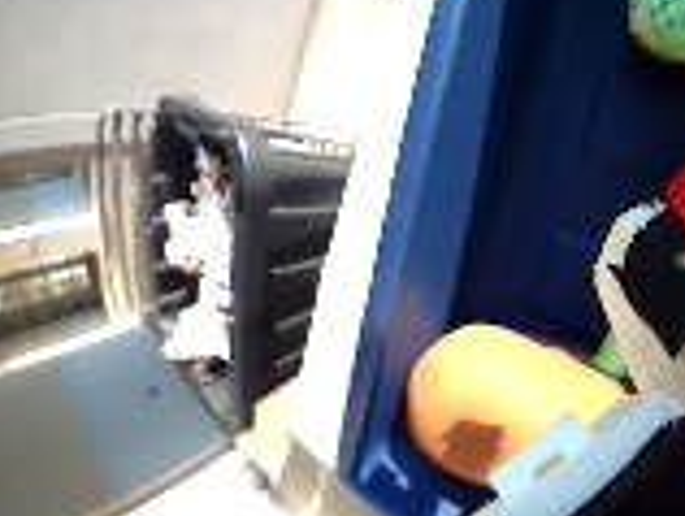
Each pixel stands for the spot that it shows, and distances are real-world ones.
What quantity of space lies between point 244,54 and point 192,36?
0.215 metres

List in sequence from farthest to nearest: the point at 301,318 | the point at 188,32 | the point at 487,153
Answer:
the point at 188,32
the point at 301,318
the point at 487,153

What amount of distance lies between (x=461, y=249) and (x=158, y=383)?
3.945 m

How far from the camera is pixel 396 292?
0.420 ft

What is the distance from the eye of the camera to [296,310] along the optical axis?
549 mm

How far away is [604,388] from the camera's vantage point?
10.9cm

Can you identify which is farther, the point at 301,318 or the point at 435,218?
the point at 301,318

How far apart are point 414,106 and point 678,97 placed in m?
0.136

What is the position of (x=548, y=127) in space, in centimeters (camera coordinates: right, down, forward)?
(10.6, -6.9, 14.3)

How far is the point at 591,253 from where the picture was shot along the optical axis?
0.141 m

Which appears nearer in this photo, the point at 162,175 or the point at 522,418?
the point at 522,418

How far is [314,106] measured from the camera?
1.308 m

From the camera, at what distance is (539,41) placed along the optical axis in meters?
0.130

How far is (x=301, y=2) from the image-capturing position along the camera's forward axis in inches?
43.87

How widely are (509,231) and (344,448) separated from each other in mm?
155

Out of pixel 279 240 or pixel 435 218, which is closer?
pixel 435 218

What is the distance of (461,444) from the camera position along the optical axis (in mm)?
133

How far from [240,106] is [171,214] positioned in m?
0.779

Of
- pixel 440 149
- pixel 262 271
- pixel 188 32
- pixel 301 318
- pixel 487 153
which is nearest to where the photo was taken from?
pixel 440 149

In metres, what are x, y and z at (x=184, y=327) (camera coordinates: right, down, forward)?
(-0.311, 0.135, 0.620)

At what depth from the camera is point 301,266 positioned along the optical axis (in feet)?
1.642

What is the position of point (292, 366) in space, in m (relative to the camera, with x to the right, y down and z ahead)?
(-0.098, 0.206, 0.620)

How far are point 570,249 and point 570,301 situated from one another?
30 mm
